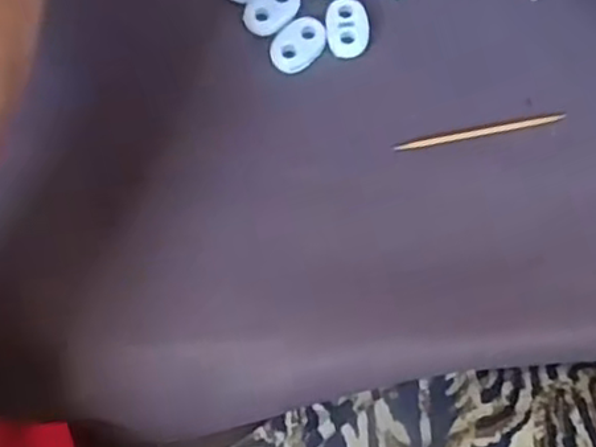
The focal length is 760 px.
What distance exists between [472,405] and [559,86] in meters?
0.12

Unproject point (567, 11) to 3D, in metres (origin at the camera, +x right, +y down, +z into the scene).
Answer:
(0.099, -0.077, 0.272)

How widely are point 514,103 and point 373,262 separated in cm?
7.8

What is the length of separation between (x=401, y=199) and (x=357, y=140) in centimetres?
2.5

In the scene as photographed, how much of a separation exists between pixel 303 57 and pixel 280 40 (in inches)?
0.40

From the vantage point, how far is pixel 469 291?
250 mm

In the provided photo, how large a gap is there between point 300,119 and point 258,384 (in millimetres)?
90

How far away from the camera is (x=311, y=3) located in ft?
0.90

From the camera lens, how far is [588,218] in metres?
0.26

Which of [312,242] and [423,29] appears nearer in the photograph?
[312,242]

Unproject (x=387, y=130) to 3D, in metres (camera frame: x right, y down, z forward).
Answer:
(0.031, -0.032, 0.261)

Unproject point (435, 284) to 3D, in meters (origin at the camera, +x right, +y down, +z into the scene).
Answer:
(0.046, 0.020, 0.250)

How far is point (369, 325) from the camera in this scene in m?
0.25

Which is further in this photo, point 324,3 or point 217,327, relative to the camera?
point 324,3

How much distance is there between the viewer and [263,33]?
270 mm

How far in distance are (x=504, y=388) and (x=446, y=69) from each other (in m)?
0.11

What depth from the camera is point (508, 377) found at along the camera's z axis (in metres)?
0.26

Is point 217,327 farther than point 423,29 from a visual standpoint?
No

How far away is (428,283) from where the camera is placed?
0.820ft

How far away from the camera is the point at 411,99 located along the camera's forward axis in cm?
26.5

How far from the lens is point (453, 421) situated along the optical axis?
9.64 inches
